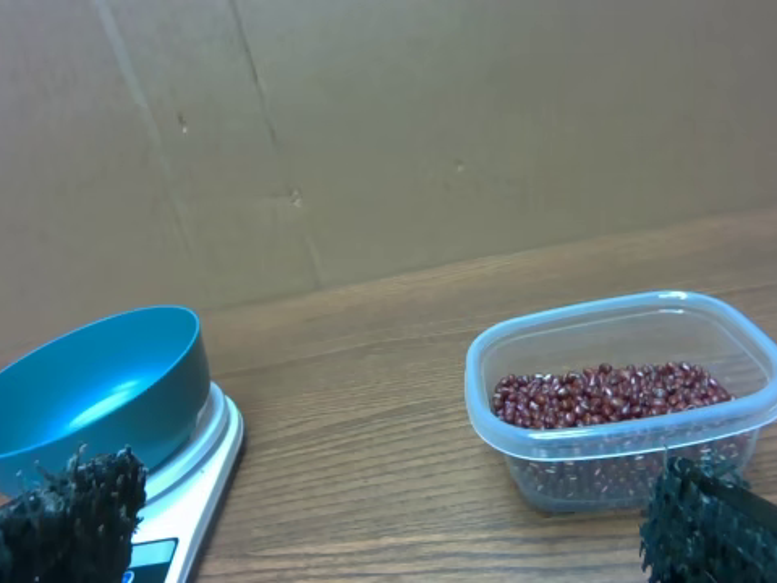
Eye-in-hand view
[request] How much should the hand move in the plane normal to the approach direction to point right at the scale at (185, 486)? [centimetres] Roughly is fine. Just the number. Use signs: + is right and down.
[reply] (-15, 19)
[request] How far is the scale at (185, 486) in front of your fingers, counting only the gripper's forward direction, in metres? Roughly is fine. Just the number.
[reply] 0.19
